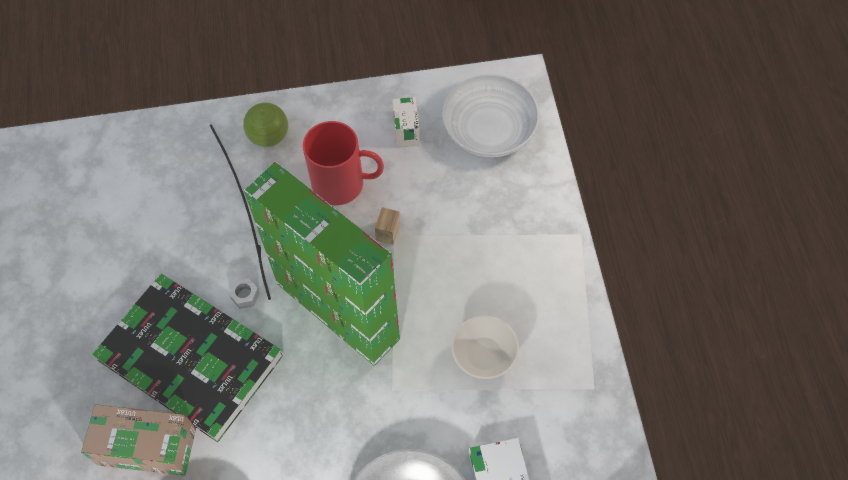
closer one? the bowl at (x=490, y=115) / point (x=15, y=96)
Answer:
the bowl at (x=490, y=115)
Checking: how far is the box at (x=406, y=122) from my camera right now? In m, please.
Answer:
1.56 meters
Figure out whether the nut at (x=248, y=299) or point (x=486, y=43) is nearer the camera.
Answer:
the nut at (x=248, y=299)
